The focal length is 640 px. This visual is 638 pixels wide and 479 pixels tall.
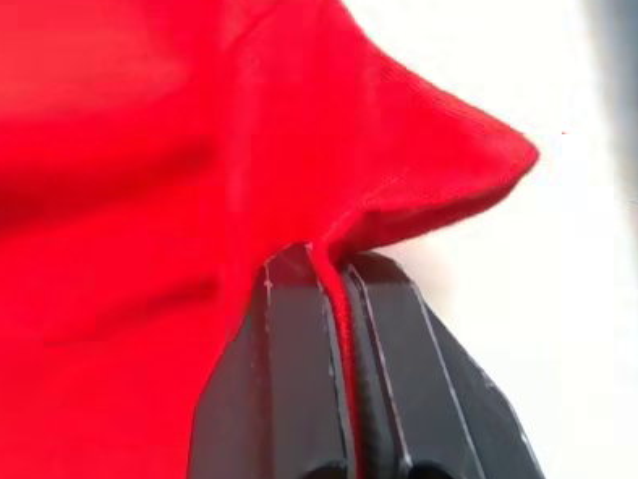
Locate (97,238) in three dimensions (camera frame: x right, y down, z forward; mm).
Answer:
(-39, 0, 108)

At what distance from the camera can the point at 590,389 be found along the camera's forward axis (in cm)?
12.0

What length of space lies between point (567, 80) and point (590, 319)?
0.048 meters

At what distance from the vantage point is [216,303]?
99mm

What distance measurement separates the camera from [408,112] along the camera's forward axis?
4.01 inches

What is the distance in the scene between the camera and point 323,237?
87 mm

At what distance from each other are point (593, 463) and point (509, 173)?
0.176 feet

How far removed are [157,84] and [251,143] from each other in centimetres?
2.3

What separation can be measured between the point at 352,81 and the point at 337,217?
0.099 feet

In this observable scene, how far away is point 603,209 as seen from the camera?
126mm

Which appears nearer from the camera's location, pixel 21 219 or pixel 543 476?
pixel 543 476

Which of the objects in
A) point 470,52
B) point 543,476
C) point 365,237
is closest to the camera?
point 543,476

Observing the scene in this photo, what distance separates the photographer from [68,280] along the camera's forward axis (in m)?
0.106

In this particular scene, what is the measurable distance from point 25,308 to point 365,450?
0.069 m

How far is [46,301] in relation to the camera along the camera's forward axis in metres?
0.105

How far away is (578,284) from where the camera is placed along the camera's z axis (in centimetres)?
12.2

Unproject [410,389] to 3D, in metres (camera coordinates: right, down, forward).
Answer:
(0.009, 0.014, 0.064)

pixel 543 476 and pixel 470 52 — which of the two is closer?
pixel 543 476

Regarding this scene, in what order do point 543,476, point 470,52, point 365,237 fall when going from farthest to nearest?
point 470,52 > point 365,237 > point 543,476

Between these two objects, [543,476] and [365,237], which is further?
[365,237]

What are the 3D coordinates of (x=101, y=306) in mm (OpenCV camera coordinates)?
(-36, 11, 104)

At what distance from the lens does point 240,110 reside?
112 mm
